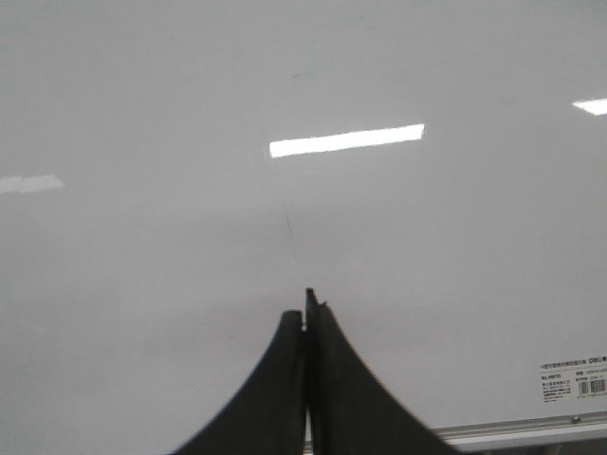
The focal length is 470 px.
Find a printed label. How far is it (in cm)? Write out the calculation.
Pixel: (571, 382)
Edge pixels: (572, 361), (576, 398)
Span in pixels = sqrt((576 - 572)^2 + (398 - 361)^2) = 37 px
Real span: about 2.6 cm
Depth = focal length * real span / span in pixels = 470 * 2.6 / 37 = 33.0 cm
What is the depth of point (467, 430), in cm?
32.2
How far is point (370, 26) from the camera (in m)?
0.299
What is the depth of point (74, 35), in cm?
30.5
